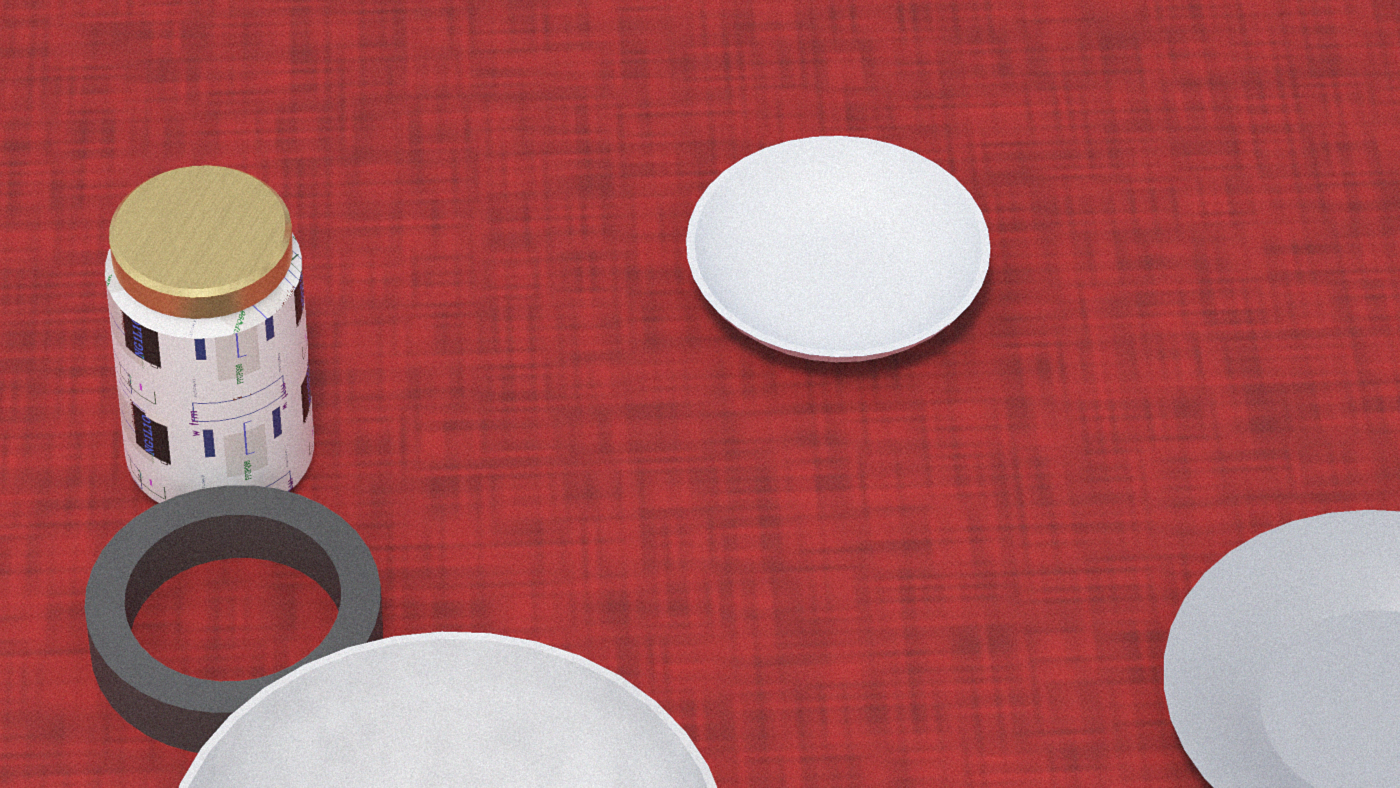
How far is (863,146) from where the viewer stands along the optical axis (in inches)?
78.41

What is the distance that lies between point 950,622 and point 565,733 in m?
0.165

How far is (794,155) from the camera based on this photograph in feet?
6.534

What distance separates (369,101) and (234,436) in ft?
0.737

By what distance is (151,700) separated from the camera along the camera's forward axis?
1813mm

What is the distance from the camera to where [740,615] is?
1.869m

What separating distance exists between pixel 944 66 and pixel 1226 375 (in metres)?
0.190

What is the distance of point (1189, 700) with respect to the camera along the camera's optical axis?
71.86 inches

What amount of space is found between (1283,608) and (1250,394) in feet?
0.361

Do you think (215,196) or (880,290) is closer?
(215,196)

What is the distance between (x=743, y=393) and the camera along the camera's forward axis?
194.0cm

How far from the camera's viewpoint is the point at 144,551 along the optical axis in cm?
185.5

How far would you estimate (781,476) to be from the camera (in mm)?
1913

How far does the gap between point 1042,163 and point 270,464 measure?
0.339 metres

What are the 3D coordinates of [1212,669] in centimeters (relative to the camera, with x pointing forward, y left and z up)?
(183.9, -18.0, -9.7)

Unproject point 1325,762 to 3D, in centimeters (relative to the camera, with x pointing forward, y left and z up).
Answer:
(182.2, -21.7, -12.8)

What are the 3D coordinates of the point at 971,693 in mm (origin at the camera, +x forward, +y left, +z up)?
(1847, -96, -105)

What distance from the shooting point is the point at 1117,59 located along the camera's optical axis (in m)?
2.059

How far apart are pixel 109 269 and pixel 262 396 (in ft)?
0.230
